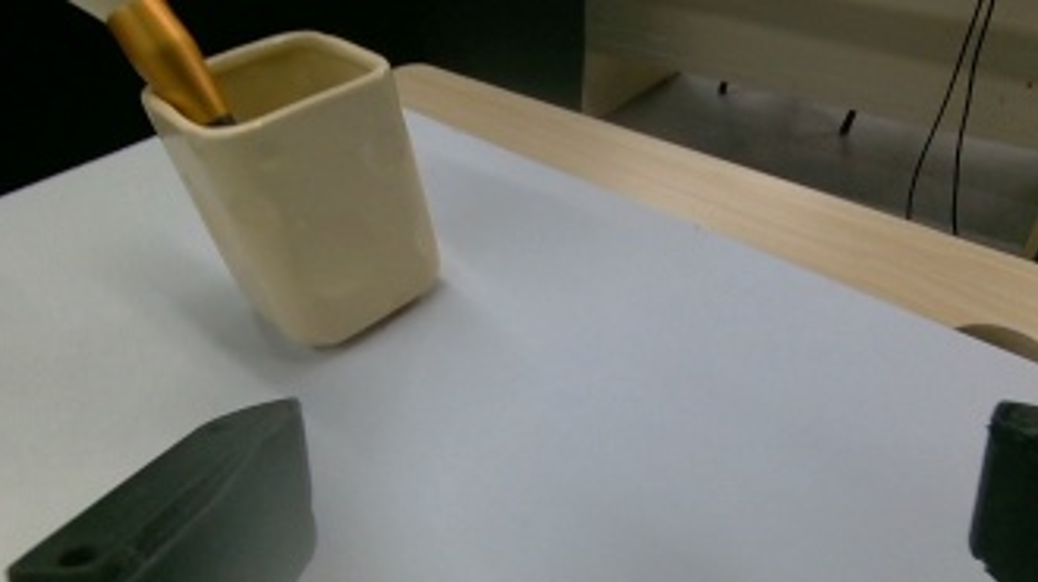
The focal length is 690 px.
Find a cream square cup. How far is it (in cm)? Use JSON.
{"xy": [303, 180], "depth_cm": 25.6}
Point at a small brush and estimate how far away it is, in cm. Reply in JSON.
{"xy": [155, 39], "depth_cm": 25.3}
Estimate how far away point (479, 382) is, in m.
0.290
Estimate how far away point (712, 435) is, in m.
0.260
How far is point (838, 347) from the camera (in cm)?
28.8
